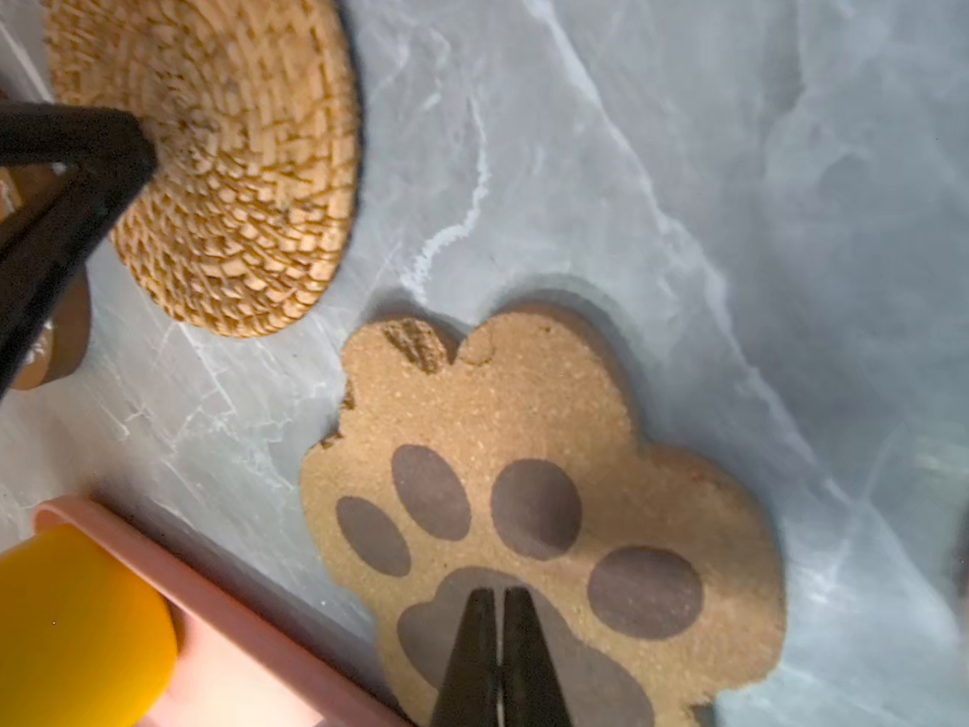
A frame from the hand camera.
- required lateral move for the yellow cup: Left
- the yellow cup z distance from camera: 15.9 cm
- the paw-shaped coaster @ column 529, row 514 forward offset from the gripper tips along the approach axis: 1.6 cm
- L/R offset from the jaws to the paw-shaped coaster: Right by 0.6 cm
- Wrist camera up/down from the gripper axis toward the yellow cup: Down
